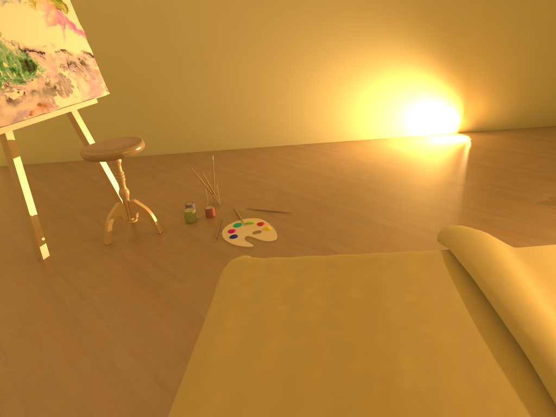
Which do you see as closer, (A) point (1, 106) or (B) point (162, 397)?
(B) point (162, 397)

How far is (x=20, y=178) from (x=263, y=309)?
194 cm

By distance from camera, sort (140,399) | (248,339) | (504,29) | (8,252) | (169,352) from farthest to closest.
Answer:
(504,29) > (8,252) > (169,352) > (140,399) > (248,339)

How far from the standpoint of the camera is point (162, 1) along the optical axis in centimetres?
394

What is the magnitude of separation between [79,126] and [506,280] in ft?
8.83

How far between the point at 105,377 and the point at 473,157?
2.91 meters

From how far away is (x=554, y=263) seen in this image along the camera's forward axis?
1.39 metres

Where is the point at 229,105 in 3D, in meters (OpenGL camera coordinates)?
(-0.43, 0.91, -4.24)

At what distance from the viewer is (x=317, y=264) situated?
151 centimetres

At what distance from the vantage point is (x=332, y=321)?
4.07 feet

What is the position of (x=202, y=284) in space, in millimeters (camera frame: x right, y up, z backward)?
(-359, -362, -2284)

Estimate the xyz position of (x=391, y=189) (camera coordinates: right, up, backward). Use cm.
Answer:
(74, 12, -313)

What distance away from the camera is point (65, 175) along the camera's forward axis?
4.17 meters

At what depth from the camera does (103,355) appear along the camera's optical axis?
1.88 metres

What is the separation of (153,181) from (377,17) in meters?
2.20

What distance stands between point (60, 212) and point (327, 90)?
2.33 meters

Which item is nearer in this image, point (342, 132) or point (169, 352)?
point (169, 352)

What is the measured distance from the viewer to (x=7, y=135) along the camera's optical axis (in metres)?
2.59

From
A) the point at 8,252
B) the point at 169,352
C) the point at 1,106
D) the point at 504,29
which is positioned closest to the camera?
the point at 169,352

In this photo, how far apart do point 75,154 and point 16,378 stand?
313 cm

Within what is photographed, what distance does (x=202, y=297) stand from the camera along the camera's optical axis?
218cm

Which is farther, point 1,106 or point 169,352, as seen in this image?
point 1,106

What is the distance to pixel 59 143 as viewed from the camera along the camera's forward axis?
4528 mm
